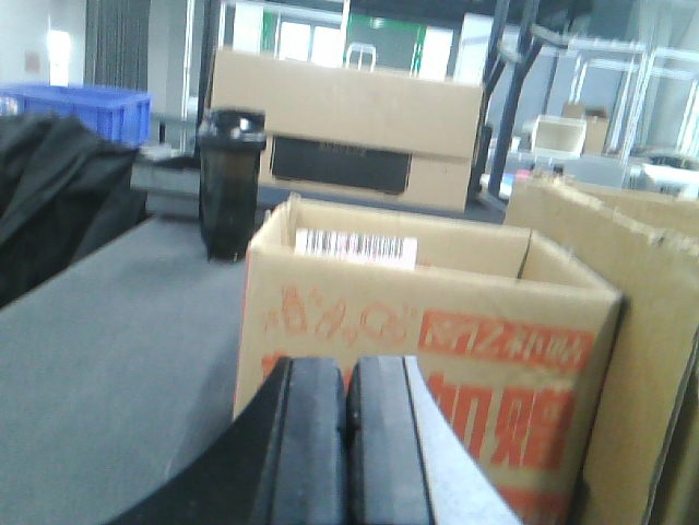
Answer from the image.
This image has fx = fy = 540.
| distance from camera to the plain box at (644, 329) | 28 cm |
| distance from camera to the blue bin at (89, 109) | 127 cm |
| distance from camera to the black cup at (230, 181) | 73 cm |
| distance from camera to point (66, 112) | 126 cm |
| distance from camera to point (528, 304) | 30 cm |
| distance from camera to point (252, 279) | 30 cm |
